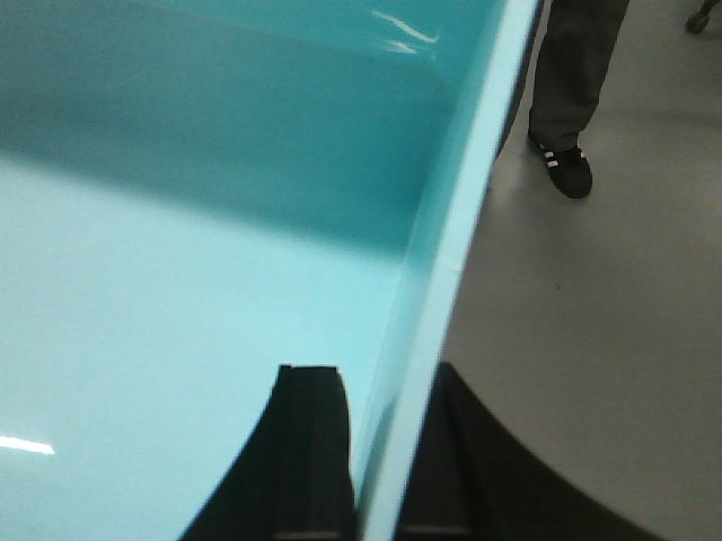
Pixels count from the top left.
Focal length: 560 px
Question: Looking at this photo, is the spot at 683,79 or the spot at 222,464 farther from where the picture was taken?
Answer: the spot at 683,79

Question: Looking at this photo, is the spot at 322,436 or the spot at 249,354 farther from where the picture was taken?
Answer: the spot at 249,354

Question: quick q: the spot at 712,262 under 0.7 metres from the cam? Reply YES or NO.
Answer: NO

